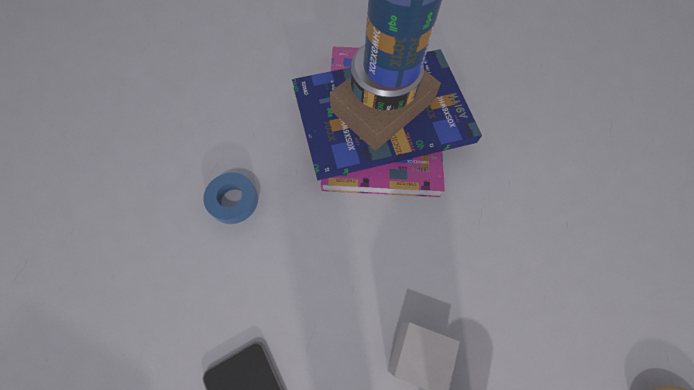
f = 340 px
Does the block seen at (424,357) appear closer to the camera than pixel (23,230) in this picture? Yes.
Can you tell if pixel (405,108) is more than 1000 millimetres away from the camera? No.
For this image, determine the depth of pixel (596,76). 533 millimetres.
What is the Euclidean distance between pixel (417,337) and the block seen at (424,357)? 19 millimetres.
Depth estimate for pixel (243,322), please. 392 millimetres.
